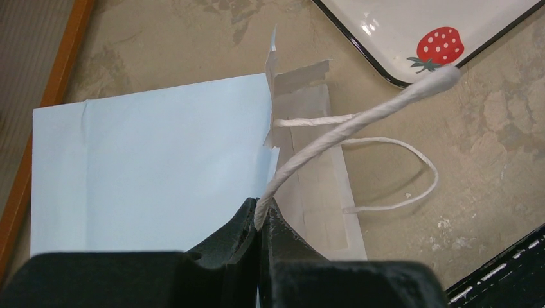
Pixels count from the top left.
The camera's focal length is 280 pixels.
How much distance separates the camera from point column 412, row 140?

It's about 30.1 centimetres away.

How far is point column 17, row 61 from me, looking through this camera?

Its depth is about 38.6 centimetres.

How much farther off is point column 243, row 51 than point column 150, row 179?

By about 11.8 centimetres.

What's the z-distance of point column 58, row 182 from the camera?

Roughly 23.0 centimetres.

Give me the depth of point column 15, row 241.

The depth is 34.7 centimetres.

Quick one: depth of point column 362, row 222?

Around 29.8 centimetres.

